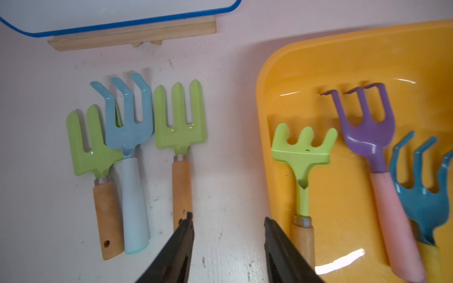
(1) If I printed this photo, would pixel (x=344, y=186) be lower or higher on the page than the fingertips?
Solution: Pixel (x=344, y=186) is higher in the photo.
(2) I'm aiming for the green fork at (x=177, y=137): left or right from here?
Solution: Left!
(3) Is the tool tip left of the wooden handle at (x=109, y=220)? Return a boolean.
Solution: false
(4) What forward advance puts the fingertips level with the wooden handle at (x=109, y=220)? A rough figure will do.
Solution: That'd be 6 centimeters.
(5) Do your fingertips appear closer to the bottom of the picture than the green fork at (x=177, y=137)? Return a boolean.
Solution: True.
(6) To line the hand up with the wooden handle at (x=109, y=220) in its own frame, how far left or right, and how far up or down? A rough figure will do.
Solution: Go 14 centimeters to the left and 7 centimeters down.
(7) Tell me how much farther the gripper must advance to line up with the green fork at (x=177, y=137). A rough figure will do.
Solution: 13 centimeters.
